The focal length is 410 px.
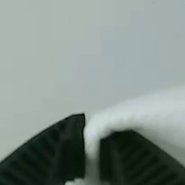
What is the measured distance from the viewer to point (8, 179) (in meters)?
0.103

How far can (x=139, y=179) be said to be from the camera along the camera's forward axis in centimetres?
10.5

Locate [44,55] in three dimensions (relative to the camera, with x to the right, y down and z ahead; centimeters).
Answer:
(-5.0, -3.9, 42.5)

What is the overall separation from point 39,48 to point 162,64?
0.129 m

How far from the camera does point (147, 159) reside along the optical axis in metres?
0.111

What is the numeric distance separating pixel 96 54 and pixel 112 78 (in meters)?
0.034

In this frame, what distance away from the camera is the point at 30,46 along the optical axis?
42.0 centimetres

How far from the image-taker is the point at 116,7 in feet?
1.313

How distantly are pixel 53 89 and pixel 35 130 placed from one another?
57mm

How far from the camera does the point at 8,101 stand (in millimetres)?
452

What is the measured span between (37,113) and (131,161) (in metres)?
0.353

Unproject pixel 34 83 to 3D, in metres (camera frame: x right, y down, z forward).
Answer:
(-0.062, -0.010, 0.441)

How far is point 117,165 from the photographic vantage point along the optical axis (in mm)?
114

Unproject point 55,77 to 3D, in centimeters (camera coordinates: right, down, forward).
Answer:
(-4.0, -1.6, 43.8)

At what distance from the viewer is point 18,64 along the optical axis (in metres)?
0.430

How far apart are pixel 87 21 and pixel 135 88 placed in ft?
0.303

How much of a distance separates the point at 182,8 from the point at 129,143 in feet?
1.004

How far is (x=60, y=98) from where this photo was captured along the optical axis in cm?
45.0
